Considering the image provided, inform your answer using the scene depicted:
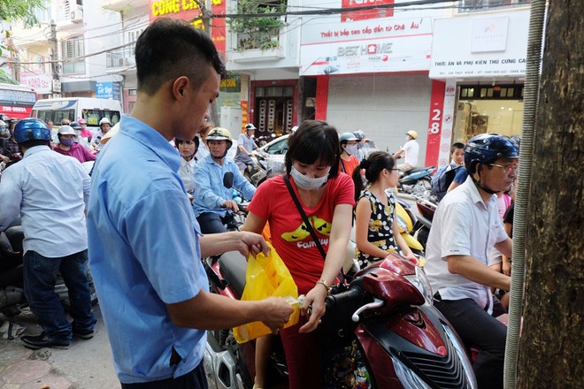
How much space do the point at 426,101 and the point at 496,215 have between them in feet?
37.6

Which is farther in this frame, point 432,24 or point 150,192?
point 432,24

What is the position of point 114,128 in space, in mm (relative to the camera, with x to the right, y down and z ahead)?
(-2055, -764, 4660)

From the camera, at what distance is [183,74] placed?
123cm

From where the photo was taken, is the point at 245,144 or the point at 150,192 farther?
the point at 245,144

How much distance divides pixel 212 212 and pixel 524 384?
11.7ft

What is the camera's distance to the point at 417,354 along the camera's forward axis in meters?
1.56

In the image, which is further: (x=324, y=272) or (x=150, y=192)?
(x=324, y=272)

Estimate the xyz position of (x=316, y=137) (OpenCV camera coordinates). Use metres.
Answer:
(0.12, -0.28, 1.97)

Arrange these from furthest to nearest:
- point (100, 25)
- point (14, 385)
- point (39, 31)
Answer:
1. point (39, 31)
2. point (100, 25)
3. point (14, 385)

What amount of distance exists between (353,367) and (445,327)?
0.44 m

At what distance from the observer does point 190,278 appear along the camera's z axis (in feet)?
3.79

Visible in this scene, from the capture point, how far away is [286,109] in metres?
17.0

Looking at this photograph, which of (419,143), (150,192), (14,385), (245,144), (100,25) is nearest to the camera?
(150,192)

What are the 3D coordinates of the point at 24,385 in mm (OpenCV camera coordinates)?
(-1958, 1395, 2943)

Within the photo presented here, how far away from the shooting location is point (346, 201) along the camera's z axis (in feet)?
6.95

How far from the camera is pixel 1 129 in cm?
964

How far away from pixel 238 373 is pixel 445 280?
1.30 metres

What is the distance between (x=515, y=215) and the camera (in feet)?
3.52

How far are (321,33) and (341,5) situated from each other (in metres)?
1.11

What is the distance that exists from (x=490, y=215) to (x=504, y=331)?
63 cm

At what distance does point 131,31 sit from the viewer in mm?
22047

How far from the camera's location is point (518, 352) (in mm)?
1088
